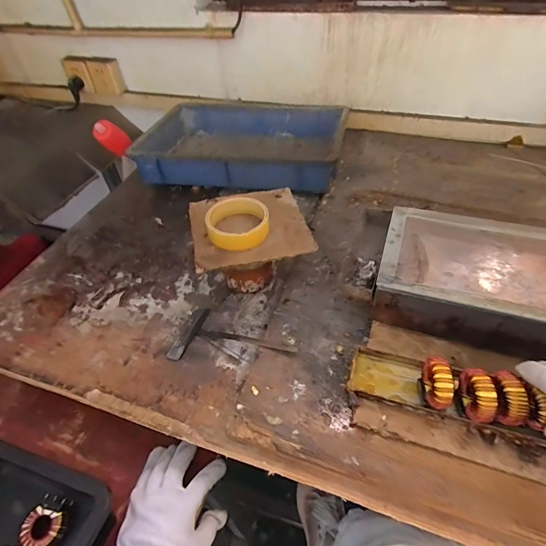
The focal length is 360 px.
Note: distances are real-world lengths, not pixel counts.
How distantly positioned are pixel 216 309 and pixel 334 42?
0.68m

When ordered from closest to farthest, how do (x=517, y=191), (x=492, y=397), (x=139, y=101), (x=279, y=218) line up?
(x=492, y=397), (x=279, y=218), (x=517, y=191), (x=139, y=101)

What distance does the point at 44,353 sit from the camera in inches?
20.86

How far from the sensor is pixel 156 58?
95.0cm

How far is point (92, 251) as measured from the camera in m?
0.68

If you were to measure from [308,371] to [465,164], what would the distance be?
2.064 feet

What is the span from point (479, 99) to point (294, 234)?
630 millimetres

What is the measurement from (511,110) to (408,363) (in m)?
0.71

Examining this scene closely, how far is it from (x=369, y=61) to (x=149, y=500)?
93.0cm

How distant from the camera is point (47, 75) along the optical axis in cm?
124.8

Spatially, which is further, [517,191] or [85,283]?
[517,191]

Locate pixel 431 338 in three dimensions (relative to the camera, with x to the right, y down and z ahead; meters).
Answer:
(0.208, 0.086, 0.467)

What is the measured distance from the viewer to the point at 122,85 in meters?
1.08

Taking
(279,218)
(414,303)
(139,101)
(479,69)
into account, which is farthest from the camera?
(139,101)

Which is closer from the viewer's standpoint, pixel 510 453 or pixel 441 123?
pixel 510 453

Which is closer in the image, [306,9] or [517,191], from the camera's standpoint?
[517,191]

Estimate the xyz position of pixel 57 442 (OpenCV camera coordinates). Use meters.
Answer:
(-0.317, 0.250, 0.535)

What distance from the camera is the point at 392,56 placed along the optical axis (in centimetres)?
79.9

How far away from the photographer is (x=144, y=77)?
3.393 feet

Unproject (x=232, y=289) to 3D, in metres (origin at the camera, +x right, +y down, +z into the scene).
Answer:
(-0.065, 0.026, 0.577)

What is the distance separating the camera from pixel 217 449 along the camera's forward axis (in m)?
0.42

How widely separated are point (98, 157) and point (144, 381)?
36.18 inches

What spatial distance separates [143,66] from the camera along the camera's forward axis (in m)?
0.99
